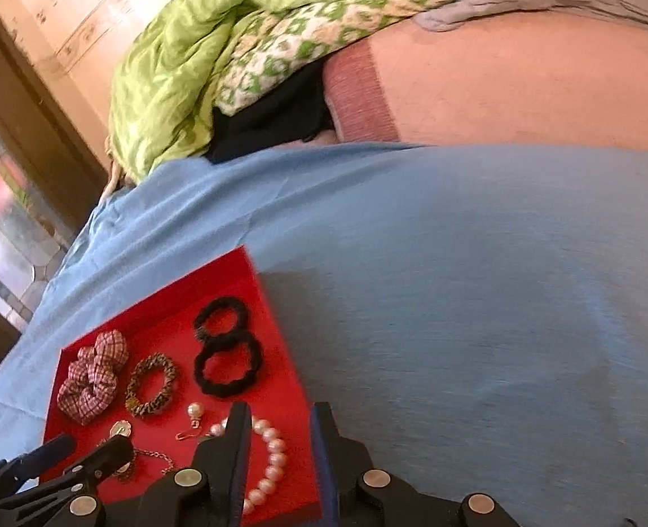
[request] Tell me the distance from the camera to the spot at pixel (251, 317). Answer in centimeters. A rough figure will do. Don't use digits.
[reply] Twenty-nine centimetres
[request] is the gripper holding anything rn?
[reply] No, nothing clearly gripped
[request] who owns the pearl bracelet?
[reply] Can't tell from the photo
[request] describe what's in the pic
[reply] A red tray of hair ties and jewelry sits on a blue cloth near black gripper fingers, with a green patterned fabric bundled up behind.
[request] Figure out whether the blue bedspread located at (480, 299) or the spot at pixel (269, 475) is nearer the camera.
[reply] The spot at pixel (269, 475)
[request] Estimate how far from the lens the spot at pixel (452, 454) is. Answer in centimeters. A rough figure will do. Don't use digits.
[reply] Sixteen centimetres
